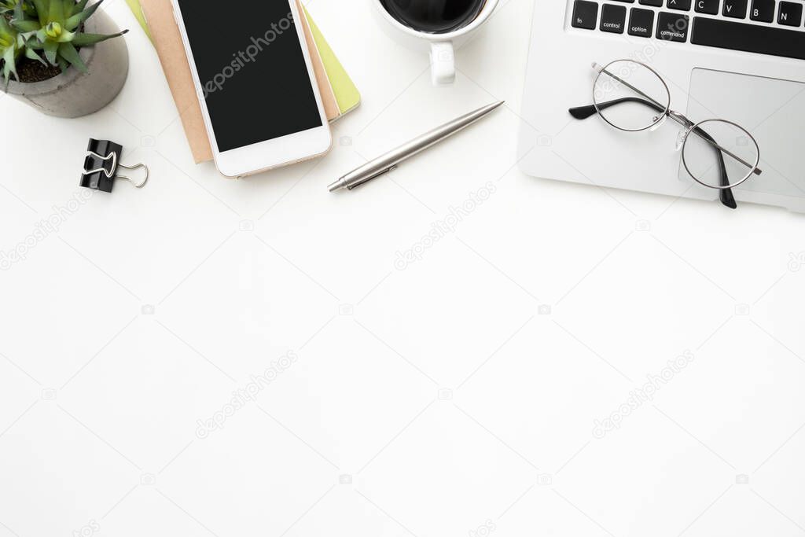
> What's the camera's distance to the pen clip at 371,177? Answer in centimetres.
50.2 centimetres.
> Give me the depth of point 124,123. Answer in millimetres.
505 millimetres.
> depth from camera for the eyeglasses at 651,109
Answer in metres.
0.492 metres.
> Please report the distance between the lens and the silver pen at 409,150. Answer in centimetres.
49.8 centimetres.
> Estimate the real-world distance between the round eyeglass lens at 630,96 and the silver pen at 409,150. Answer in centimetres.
15.4 centimetres.
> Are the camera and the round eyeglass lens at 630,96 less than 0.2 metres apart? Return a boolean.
False
